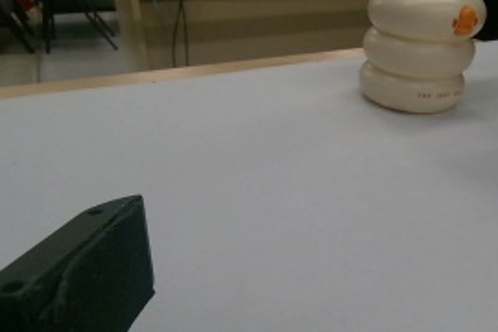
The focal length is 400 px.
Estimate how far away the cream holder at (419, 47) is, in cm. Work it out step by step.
True size ≈ 9.7 cm
Edge pixels: (365, 37), (471, 60)
Size in the image = √((471 - 365)² + (60 - 37)²) = 108 px
Depth = focal length × true size / size in the image = 400 × 9.7 / 108 = 35.9 cm
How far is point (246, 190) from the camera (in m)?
0.256
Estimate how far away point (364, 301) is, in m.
0.188
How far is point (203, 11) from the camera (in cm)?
144.8
